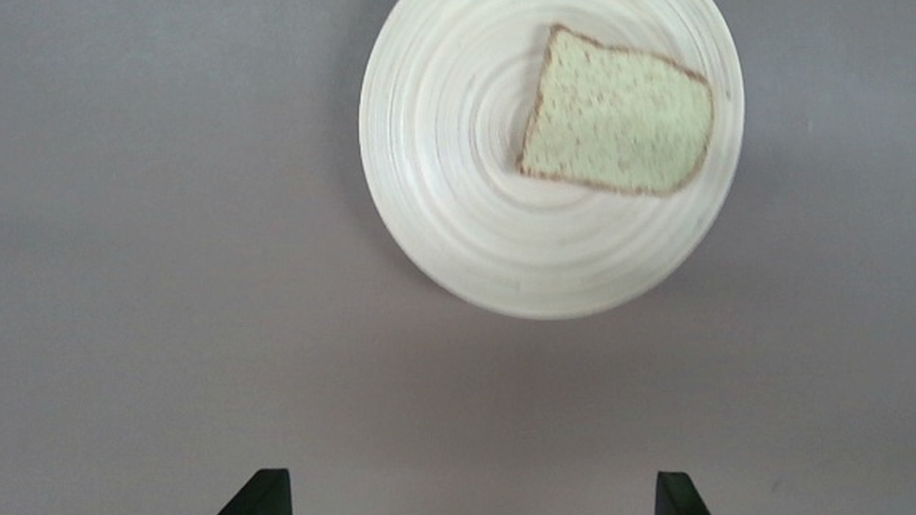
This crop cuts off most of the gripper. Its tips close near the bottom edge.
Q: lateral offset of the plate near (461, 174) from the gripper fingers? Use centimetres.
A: Left by 3.1 centimetres.
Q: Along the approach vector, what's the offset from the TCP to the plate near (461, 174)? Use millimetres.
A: 349 millimetres.
